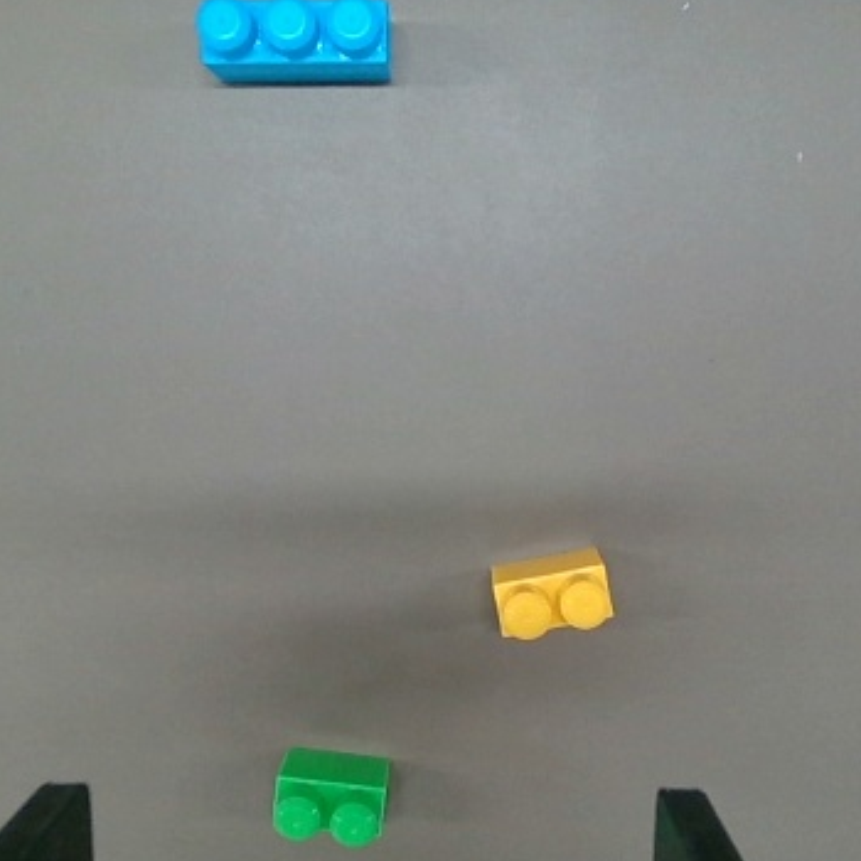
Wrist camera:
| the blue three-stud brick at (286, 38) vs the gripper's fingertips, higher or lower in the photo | higher |
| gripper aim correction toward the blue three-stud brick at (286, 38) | 6 cm to the left, 24 cm up |
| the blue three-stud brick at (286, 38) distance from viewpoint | 47 cm |
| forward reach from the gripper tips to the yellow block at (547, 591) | 35 cm |
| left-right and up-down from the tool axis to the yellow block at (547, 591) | 7 cm to the right, 4 cm down |
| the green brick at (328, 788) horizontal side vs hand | left |
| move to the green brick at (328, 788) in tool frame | 5 cm to the left, 16 cm down, 36 cm forward |
